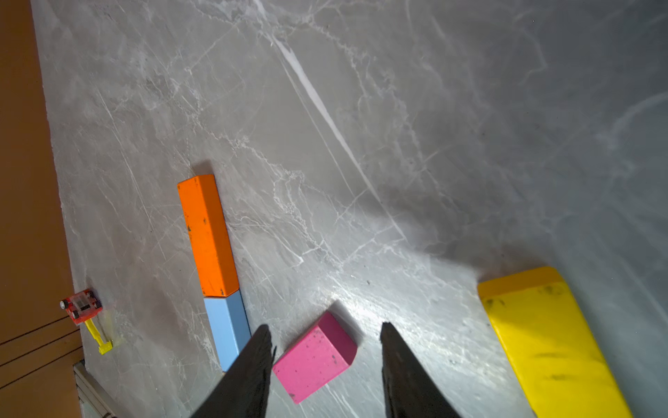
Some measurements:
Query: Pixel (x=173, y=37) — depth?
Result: Close to 184 mm.
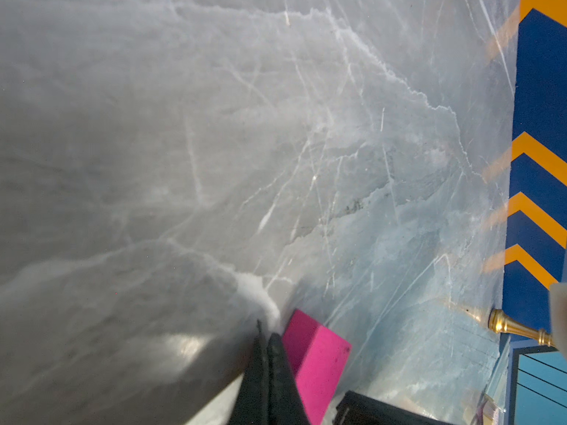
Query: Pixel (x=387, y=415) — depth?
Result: Close to 123 mm.
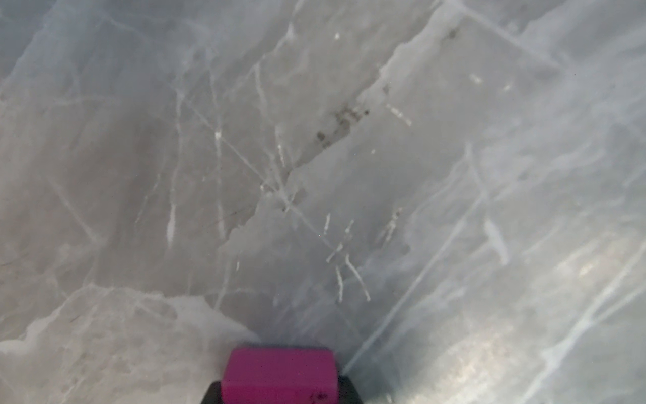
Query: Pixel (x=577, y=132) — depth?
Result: Close to 83 mm.
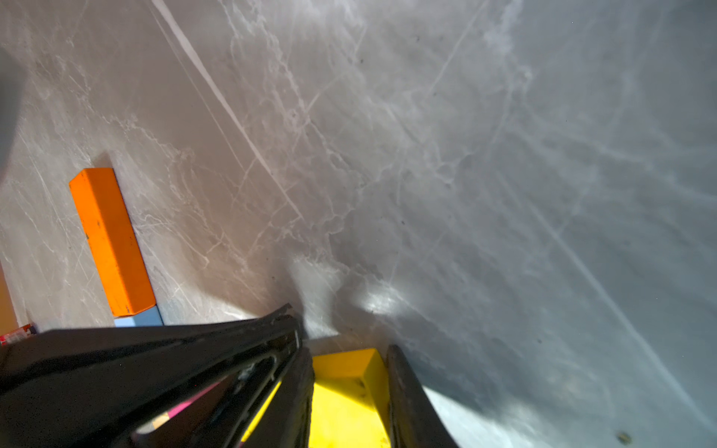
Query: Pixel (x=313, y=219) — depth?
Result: Close to 102 mm.
